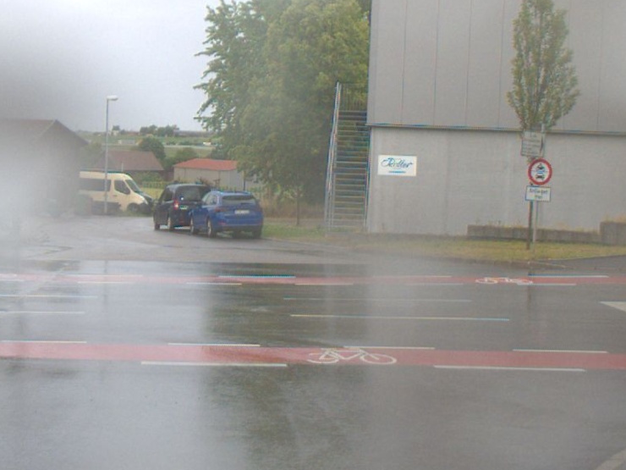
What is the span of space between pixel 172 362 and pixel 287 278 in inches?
480

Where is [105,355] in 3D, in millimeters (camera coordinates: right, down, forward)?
(-2294, 1267, 14987)

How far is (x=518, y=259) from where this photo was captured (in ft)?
103

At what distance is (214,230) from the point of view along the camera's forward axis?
45.3 meters

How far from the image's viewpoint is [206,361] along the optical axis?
1458 centimetres

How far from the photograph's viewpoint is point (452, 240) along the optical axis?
37785 millimetres

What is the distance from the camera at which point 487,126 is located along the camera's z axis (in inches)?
1730

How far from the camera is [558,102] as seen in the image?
43789mm

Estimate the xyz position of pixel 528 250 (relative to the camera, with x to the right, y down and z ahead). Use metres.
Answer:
(5.10, 0.35, 33.53)

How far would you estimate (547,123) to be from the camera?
3569 centimetres

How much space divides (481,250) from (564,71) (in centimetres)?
510

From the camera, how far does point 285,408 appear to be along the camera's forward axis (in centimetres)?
1095

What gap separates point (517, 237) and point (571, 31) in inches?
320

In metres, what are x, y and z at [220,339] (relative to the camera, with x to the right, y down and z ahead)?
(-1.12, 1.19, 16.42)

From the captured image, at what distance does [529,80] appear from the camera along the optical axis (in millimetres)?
35356
